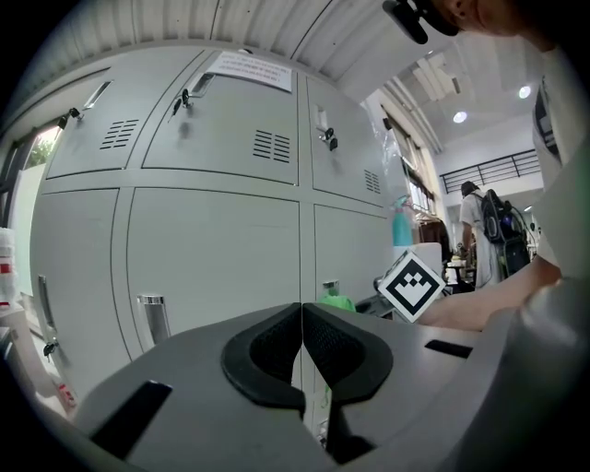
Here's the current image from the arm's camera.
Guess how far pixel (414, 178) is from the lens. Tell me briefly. Roughly 2696 mm.
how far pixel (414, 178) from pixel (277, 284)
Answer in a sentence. I'd say 4084 mm.
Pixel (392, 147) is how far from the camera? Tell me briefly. About 674 mm.
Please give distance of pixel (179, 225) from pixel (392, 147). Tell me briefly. About 1040 mm.
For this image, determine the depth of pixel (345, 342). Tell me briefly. 63 mm.
